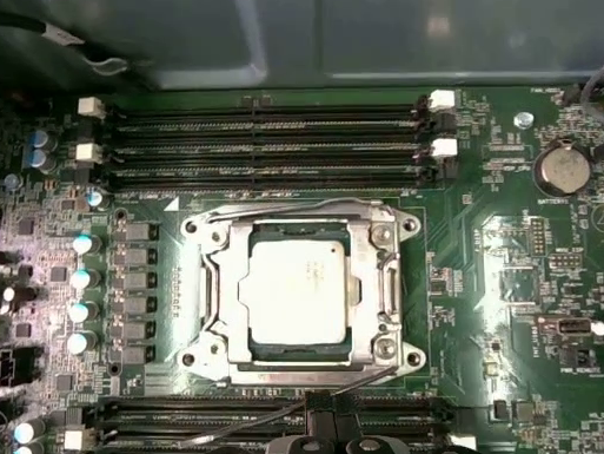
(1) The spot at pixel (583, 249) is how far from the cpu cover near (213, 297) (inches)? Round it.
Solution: Around 6 in.
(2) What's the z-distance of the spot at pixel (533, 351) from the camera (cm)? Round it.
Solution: Its depth is about 19 cm.
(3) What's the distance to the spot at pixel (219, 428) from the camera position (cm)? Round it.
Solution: It's roughly 19 cm from the lens.
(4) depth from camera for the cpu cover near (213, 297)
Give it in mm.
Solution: The cpu cover near (213, 297) sits about 194 mm away.
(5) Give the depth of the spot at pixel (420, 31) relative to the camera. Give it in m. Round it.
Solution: Looks like 0.17 m.
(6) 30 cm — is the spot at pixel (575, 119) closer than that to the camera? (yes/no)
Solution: yes
